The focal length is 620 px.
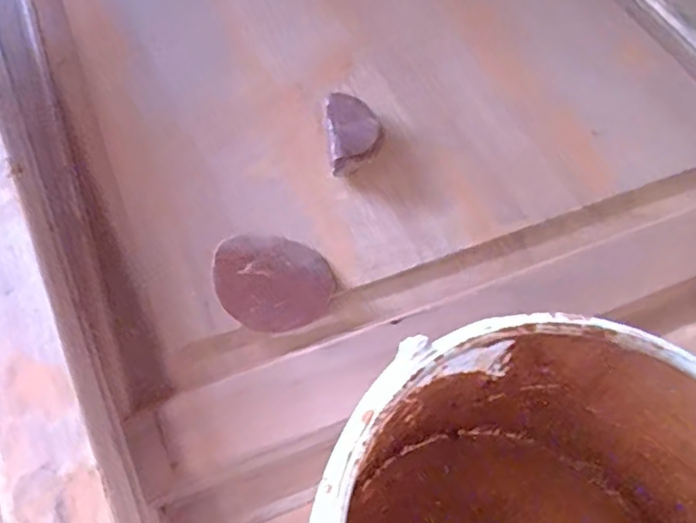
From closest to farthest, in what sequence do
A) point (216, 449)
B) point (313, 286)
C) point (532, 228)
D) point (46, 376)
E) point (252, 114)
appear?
point (46, 376), point (216, 449), point (313, 286), point (532, 228), point (252, 114)

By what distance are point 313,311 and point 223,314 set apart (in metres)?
0.063

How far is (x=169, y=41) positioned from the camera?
62.0 centimetres

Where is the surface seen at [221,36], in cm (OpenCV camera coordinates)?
(-12.7, -22.5, 62.4)

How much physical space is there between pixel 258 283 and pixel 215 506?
15.0 cm

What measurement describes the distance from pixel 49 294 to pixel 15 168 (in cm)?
10.9

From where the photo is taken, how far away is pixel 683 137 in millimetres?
564

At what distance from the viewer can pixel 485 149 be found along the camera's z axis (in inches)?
22.21

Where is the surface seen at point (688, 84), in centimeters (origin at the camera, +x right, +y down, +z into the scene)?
(32.3, -16.7, 58.8)

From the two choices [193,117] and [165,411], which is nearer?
[165,411]

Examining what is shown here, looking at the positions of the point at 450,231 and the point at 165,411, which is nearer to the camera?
the point at 165,411

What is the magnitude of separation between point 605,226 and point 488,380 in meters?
0.283

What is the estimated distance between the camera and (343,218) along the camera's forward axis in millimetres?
496

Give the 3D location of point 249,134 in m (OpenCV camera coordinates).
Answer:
(-0.086, -0.112, 0.547)

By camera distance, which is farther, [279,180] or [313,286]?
[279,180]

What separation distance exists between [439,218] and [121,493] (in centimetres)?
30.5

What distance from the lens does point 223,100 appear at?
57.1cm

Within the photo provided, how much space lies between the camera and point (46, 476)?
321mm

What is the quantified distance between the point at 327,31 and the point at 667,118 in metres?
0.335

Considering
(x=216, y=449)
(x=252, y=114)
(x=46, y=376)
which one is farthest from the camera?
(x=252, y=114)

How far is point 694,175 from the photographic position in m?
0.542

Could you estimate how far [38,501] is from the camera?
315mm

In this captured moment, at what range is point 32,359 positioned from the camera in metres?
0.351
